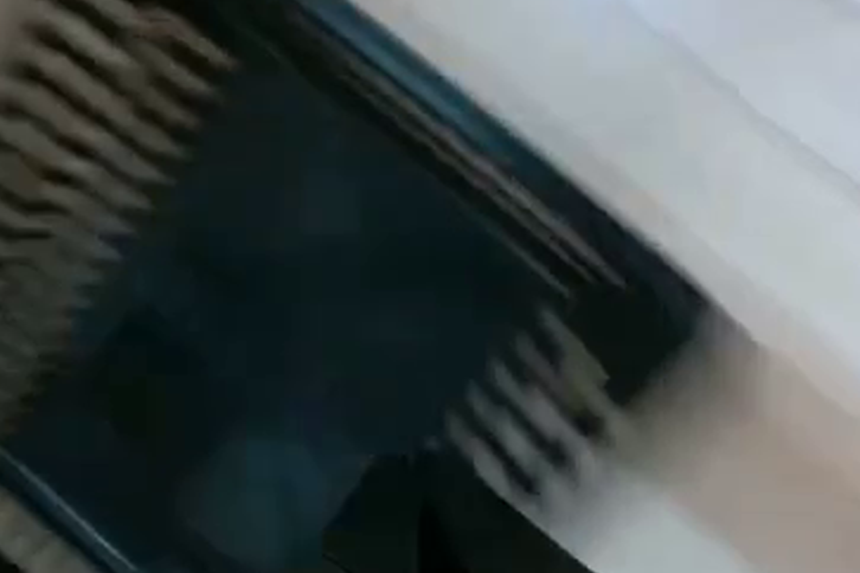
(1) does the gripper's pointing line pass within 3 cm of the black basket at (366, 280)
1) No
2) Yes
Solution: 2)
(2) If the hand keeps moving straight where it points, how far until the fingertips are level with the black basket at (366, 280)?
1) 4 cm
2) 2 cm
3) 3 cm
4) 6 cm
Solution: 4)
